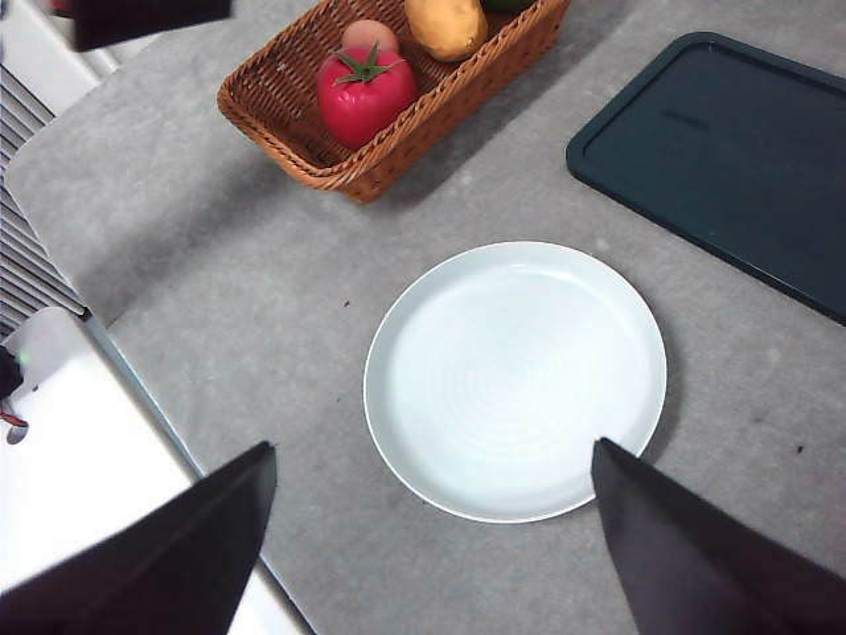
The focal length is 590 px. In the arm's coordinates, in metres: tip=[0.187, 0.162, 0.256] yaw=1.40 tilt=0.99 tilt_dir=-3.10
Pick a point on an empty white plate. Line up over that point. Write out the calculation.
Empty white plate: pixel (516, 377)
Going straight down, the gripper lands at: (568, 614)
Gap right in the image ~ -0.015 m
Gap up in the image ~ 0.132 m
Image right, in the arm's axes = (cos(yaw), sin(yaw)) = (cos(1.40), sin(1.40)) = (0.170, 0.985)
Image up, in the arm's axes = (-sin(yaw), cos(yaw)) = (-0.985, 0.170)
Move = gap right * image right + gap up * image up = -0.015 * (0.170, 0.985) + 0.132 * (-0.985, 0.170) = (-0.133, 0.008) m
New position = tip + move = (0.187, 0.162) + (-0.133, 0.008) = (0.054, 0.170) m
Length of the move = sqrt((-0.133)**2 + 0.008**2) = 0.133 m
Lined up already (within 0.02 m)? 0.133 >= 0.02, so no
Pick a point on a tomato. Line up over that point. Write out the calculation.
Tomato: pixel (366, 93)
Going straight down, the gripper lands at: (568, 614)
Gap right in the image ~ -0.103 m
Gap up in the image ~ 0.361 m
Image right, in the arm's axes = (cos(yaw), sin(yaw)) = (cos(1.40), sin(1.40)) = (0.170, 0.985)
Image up, in the arm's axes = (-sin(yaw), cos(yaw)) = (-0.985, 0.170)
Move = gap right * image right + gap up * image up = -0.103 * (0.170, 0.985) + 0.361 * (-0.985, 0.170) = (-0.373, -0.040) m
New position = tip + move = (0.187, 0.162) + (-0.373, -0.040) = (-0.186, 0.122) m
Length of the move = sqrt((-0.373)**2 + (-0.040)**2) = 0.375 m
Lined up already (within 0.02 m)? 0.375 >= 0.02, so no
